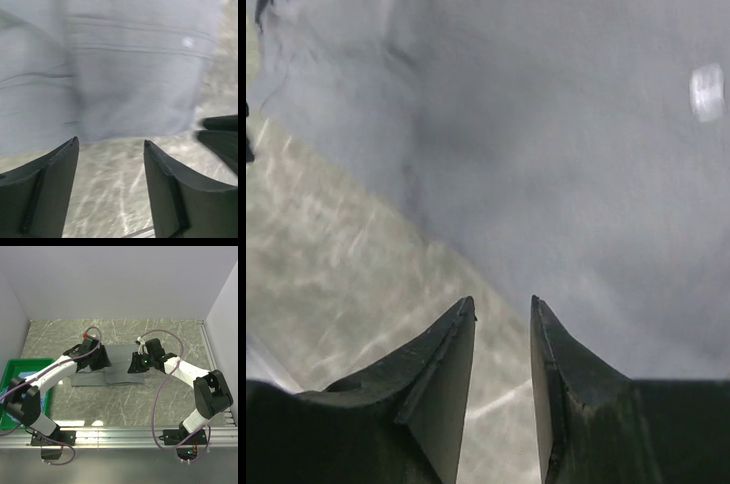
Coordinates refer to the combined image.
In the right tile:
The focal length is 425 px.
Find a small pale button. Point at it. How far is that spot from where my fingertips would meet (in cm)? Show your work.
Where the fingertips would meet: pixel (500, 308), depth ≈ 14.9 cm
Small pale button: pixel (707, 93), depth ≈ 19.0 cm
Forward = object depth − fingertip depth = 19.0 − 14.9 = 4.1 cm
Right of the fingertips ≈ 9.3 cm
Down from the fingertips ≈ -9.2 cm
Straight-line distance = √(forward² + right² + down²) = √(4.1² + 9.3² + (-9.2)²) = 13.7 cm
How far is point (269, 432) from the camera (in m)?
0.04
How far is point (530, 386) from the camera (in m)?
0.26
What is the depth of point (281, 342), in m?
0.39
